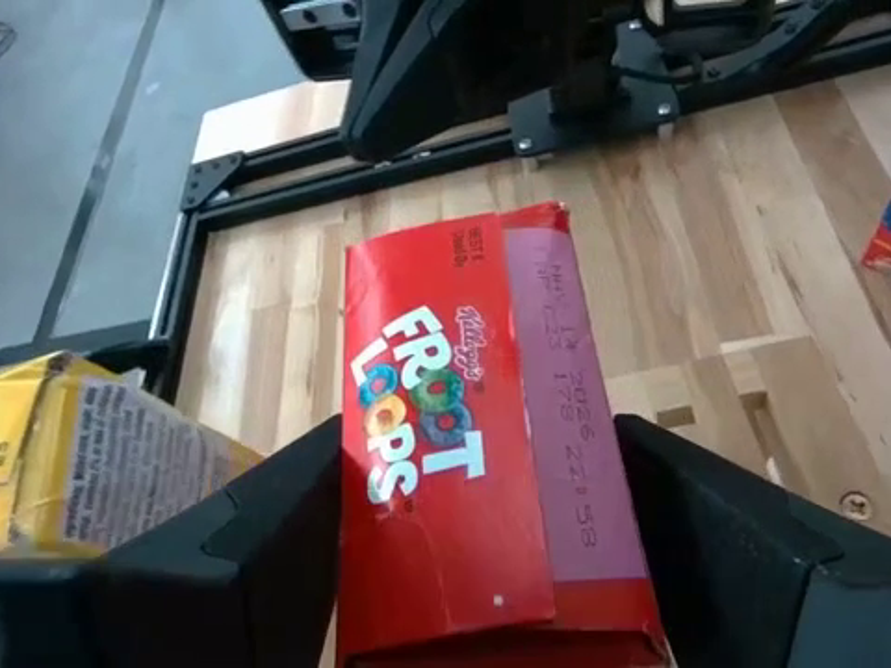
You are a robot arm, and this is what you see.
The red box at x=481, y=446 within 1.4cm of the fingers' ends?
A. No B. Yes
A
